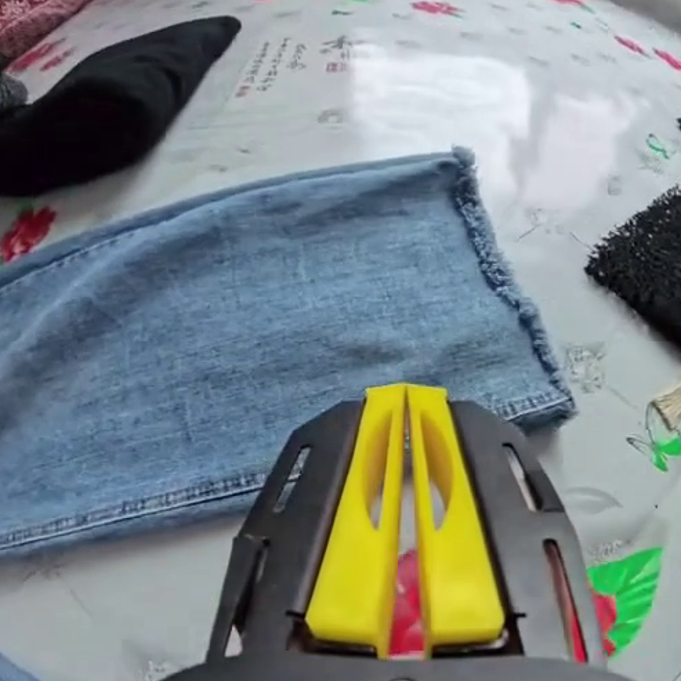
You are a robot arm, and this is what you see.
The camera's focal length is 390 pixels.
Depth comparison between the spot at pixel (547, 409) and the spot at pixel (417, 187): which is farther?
The spot at pixel (417, 187), it's more distant.

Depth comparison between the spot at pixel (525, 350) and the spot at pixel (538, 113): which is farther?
The spot at pixel (538, 113), it's more distant.

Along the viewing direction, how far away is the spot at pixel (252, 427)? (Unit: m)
0.259 m.

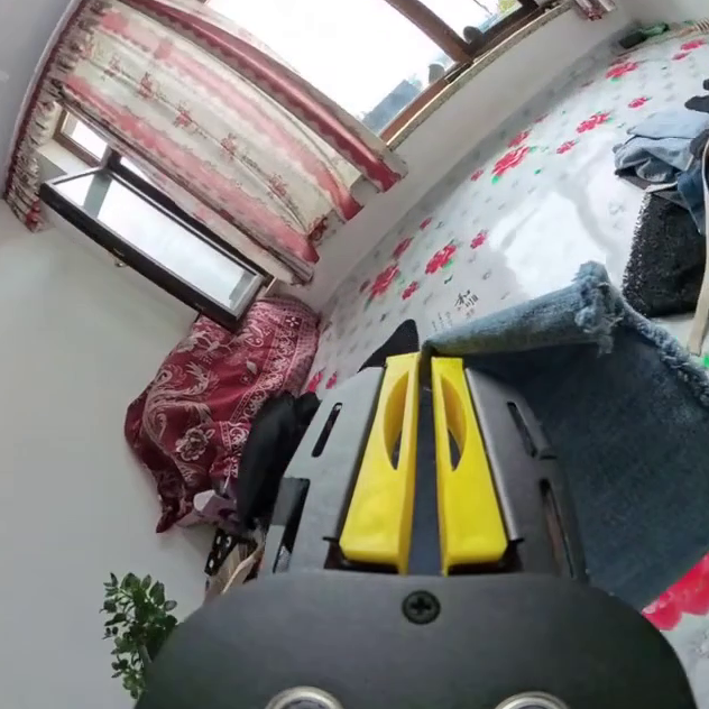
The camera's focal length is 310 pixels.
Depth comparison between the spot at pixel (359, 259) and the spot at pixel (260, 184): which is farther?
The spot at pixel (359, 259), it's more distant.

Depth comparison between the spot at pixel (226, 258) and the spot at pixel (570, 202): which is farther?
The spot at pixel (226, 258), it's more distant.

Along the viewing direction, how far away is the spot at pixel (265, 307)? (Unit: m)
1.979 m.

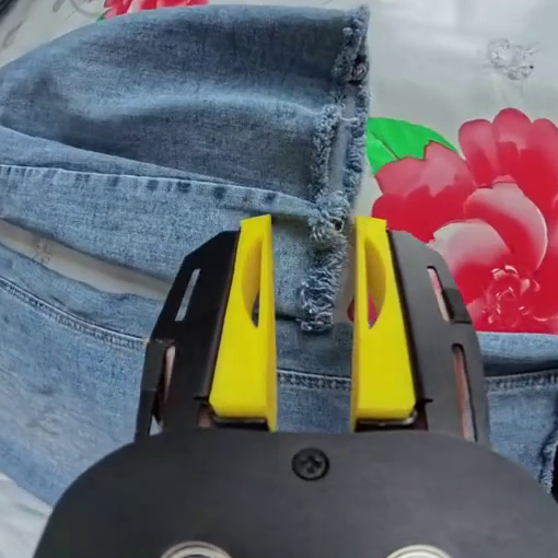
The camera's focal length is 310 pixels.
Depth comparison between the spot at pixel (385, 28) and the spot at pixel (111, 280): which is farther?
The spot at pixel (111, 280), it's more distant.

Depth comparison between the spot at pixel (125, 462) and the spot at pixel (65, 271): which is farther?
The spot at pixel (65, 271), it's more distant.

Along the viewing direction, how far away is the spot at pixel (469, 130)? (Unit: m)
0.164 m.

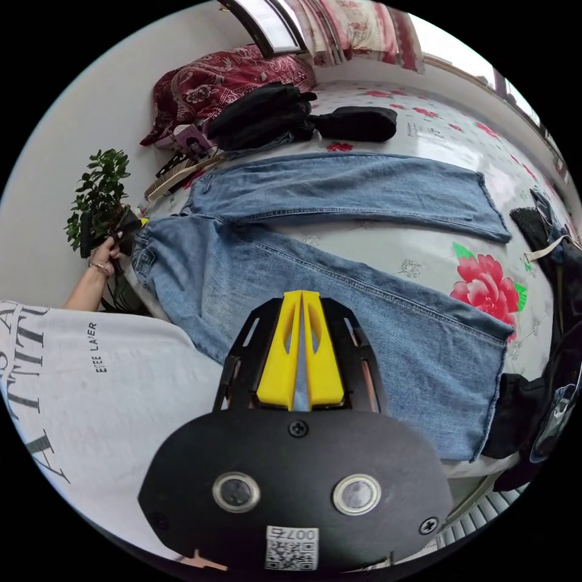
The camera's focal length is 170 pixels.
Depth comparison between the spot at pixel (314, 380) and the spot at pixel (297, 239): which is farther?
The spot at pixel (297, 239), it's more distant.

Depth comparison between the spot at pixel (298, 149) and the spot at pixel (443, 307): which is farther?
The spot at pixel (298, 149), it's more distant.

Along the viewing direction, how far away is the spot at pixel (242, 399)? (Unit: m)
0.058 m.

